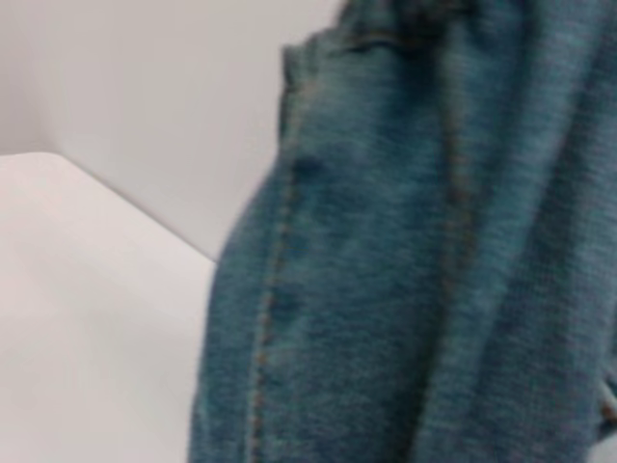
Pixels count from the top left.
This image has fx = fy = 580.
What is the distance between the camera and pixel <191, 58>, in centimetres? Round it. Roughly 41 centimetres from the viewpoint.
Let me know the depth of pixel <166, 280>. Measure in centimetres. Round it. Somewhere near 44 centimetres.
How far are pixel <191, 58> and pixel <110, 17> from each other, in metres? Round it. It's about 0.10 metres.
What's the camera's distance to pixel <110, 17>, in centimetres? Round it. Maybe 47 centimetres.
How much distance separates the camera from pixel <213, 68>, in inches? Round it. Pixel <213, 68> sits about 16 inches away.
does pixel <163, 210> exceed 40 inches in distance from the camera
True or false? false
